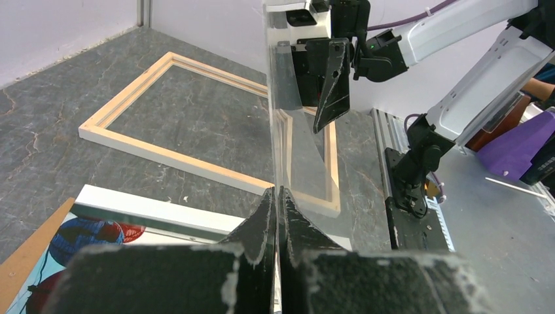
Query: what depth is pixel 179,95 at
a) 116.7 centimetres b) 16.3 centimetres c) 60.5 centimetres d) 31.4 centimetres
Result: c
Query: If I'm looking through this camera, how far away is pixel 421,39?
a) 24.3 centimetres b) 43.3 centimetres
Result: b
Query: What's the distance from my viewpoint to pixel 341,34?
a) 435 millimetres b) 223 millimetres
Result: a
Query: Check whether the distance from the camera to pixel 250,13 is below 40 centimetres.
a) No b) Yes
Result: a
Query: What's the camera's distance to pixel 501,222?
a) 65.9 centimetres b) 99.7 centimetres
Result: a
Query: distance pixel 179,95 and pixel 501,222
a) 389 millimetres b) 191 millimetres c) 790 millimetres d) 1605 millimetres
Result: c
